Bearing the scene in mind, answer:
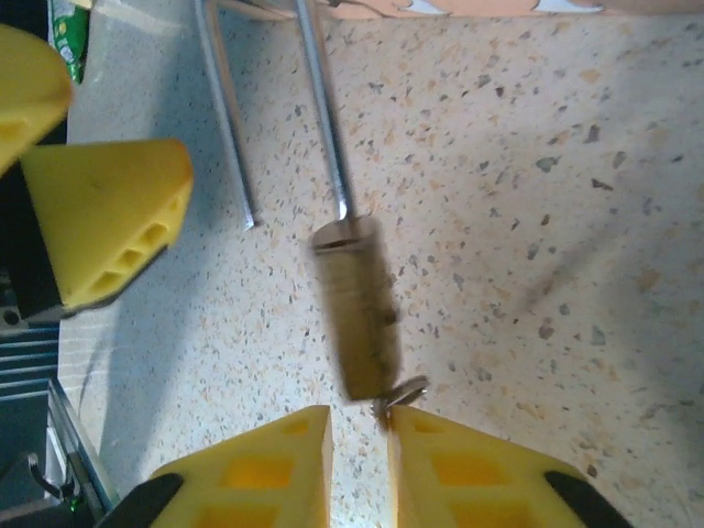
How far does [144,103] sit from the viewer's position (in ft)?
0.98

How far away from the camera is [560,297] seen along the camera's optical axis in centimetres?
8.7

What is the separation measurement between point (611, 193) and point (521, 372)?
0.132 ft

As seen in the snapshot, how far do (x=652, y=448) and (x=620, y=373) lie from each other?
1.3 centimetres

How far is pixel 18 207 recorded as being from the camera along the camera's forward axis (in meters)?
0.14

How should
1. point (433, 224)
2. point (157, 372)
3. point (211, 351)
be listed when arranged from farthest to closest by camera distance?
point (157, 372)
point (211, 351)
point (433, 224)

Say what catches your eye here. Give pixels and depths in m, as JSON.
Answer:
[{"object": "tabletop", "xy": [528, 221], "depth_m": 0.092}]

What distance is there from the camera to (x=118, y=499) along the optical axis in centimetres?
33.1

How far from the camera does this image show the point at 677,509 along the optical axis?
0.07 meters

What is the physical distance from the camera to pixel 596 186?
82mm

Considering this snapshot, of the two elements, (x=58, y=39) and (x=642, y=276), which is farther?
(x=58, y=39)

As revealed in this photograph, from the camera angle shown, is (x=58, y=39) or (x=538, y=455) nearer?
(x=538, y=455)

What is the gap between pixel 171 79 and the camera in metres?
0.26

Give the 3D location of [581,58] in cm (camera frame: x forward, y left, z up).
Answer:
(8.4, -4.5, 4.1)

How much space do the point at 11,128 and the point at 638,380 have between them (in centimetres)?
12.6

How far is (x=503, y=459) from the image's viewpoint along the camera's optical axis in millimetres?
68

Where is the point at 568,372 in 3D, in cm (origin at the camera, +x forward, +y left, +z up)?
(8.5, -4.3, -2.1)

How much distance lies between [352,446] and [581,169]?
0.10 m
